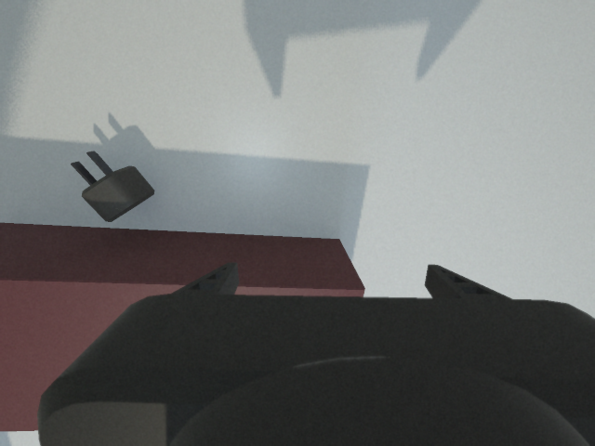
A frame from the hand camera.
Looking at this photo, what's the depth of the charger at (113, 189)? 16.4 cm
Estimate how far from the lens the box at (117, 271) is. 15.4 cm
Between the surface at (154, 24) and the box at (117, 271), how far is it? 14.9 cm
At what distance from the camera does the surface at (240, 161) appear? 19.6 cm
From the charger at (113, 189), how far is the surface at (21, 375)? 12.8 cm
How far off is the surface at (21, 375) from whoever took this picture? 16.4 cm
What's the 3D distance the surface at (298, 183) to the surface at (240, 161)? 4.6 cm
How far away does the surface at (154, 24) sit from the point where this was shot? 16.2 cm
